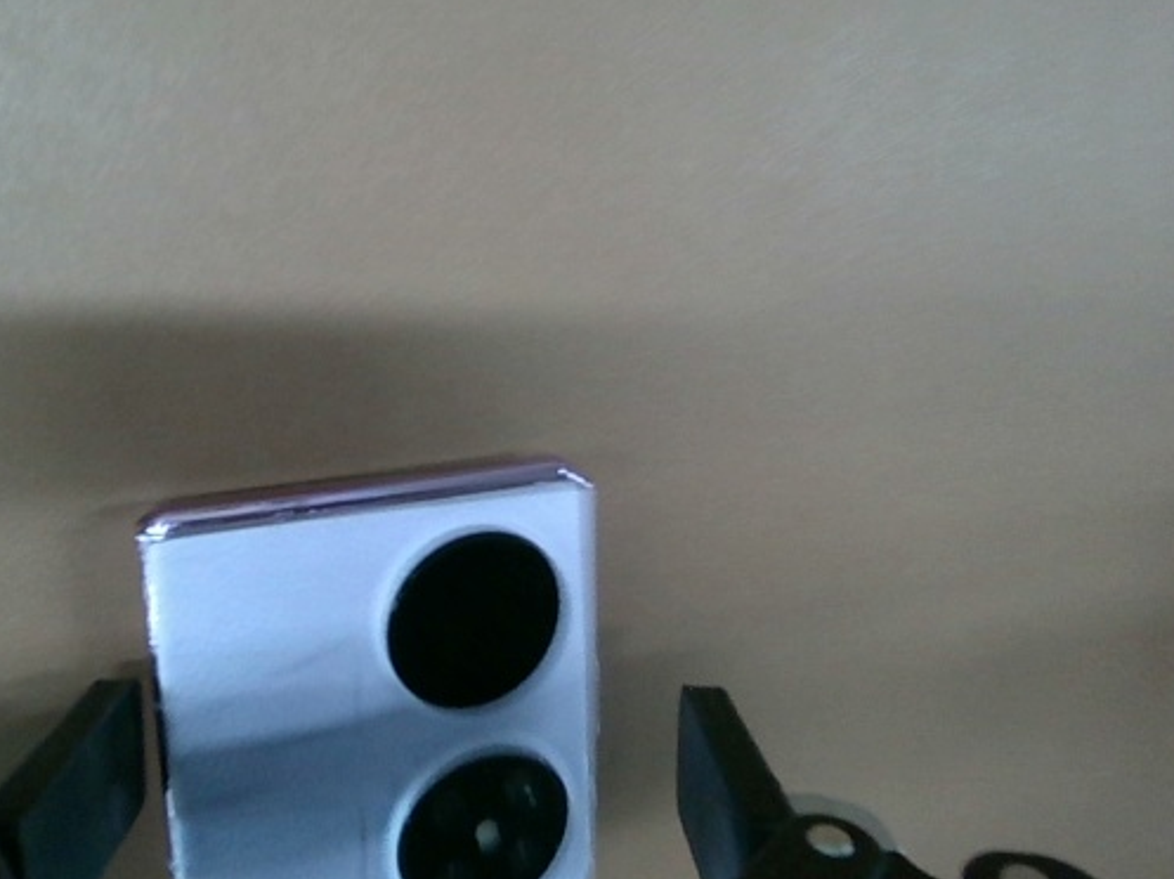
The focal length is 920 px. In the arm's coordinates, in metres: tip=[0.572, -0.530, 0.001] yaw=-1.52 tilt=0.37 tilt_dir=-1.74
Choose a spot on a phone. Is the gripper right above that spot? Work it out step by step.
Phone: pixel (376, 669)
Going straight down, the gripper lands at: (412, 706)
Offset right in the picture ≈ -0.010 m
Offset up in the picture ≈ 0.017 m
Picture right, in the arm's axes = (cos(yaw), sin(yaw)) = (cos(-1.52), sin(-1.52)) = (0.051, -0.999)
Picture up, in the arm's axes = (-sin(yaw), cos(yaw)) = (0.999, 0.051)
Move = offset right × picture right + offset up × picture up = -0.010 × (0.051, -0.999) + 0.017 × (0.999, 0.051) = (0.016, 0.011) m
Target = tip + move = (0.572, -0.530) + (0.016, 0.011) = (0.588, -0.519) m
Length of the move = √(0.016² + 0.011²) = 0.019 m
Lined up (within 0.02 m)? 0.019 < 0.02, so yes
